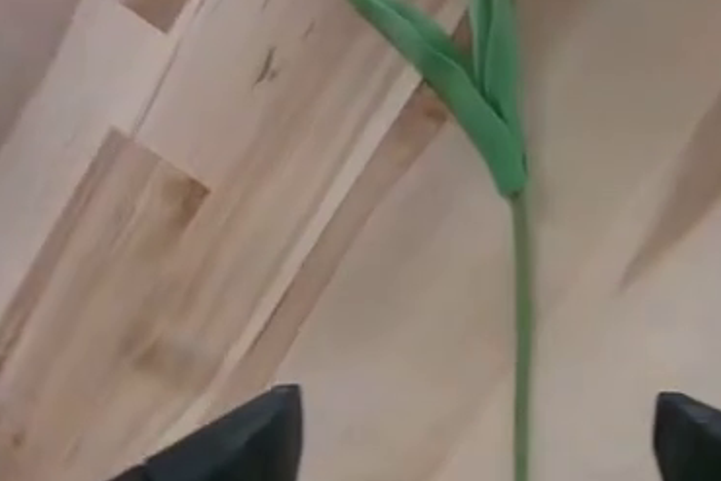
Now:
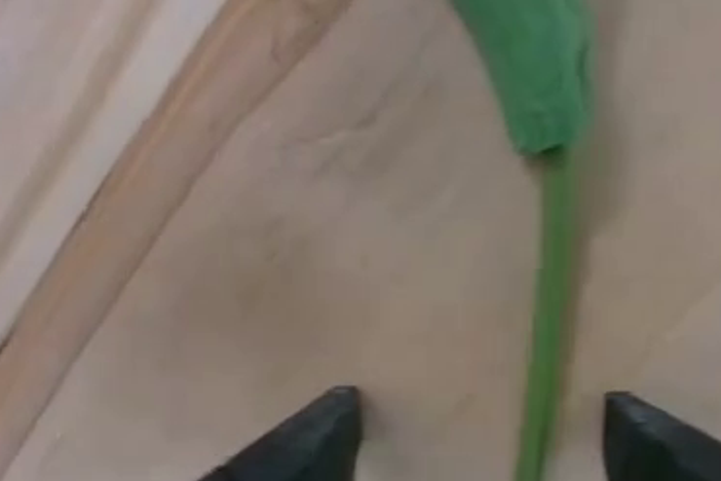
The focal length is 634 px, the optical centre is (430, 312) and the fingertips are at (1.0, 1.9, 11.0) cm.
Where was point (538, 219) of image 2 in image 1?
[513, 221]
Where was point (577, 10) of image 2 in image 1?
[520, 140]
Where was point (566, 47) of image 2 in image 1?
[516, 153]
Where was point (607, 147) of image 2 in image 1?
[538, 190]
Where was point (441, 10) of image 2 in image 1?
[466, 142]
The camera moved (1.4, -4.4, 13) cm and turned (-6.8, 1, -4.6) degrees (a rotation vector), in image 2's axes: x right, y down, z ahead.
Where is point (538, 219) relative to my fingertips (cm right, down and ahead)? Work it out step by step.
Same point in image 1: (513, 221)
Lens distortion: small
Corrected for the turn = (513, 221) rotated by (6.8, -1, 4.6) degrees = (514, 150)
Parallax in y = 150 - 219 = -69 px
Pixels from centre = 150 - 312 = -162 px
Depth = (focal length · move down - pixels from centre · move ahead) / parallax = (634 · (-4.4) - (-162) · 13) / (-69) = (-2789.6 - (-2106)) / (-69) = -683.6 / (-69) = 9.9 cm
Right of the camera = (x - centre x) · depth / focal length = (538 - 430) · 9.9 / 634 = 1.7 cm
Down from the camera = (y - centre y) · depth / focal length = (219 - 312) · 9.9 / 634 = -1.5 cm
Offset = (right, down, depth) - fingertips = (1.7, -1.5, 9.9) - (1.0, 1.9, 11.0) = (0.7, -3.4, -1.1) cm
If I closed now, would that point be between the fingertips? no
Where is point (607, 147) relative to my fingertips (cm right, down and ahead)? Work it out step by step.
Same point in image 1: (538, 190)
Lens distortion: small
Corrected for the turn = (538, 190) rotated by (6.8, -1, 4.6) degrees = (542, 119)
Parallax in x = 542 - 607 = -65 px
Pixels from centre = 542 - 430 = 112 px
Depth = (focal length · move right - pixels from centre · move ahead) / parallax = (634 · 1.4 - 112 · 13) / (-65) = (887.6 - 1456) / (-65) = -568.4 / (-65) = 8.7 cm
Right of the camera = (x - centre x) · depth / focal length = (607 - 430) · 8.7 / 634 = 2.4 cm
Down from the camera = (y - centre y) · depth / focal length = (147 - 312) · 8.7 / 634 = -2.3 cm
Offset = (right, down, depth) - fingertips = (2.4, -2.3, 8.7) - (1.0, 1.9, 11.0) = (1.4, -4.2, -2.3) cm
If I closed now, would that point be between the fingertips? no
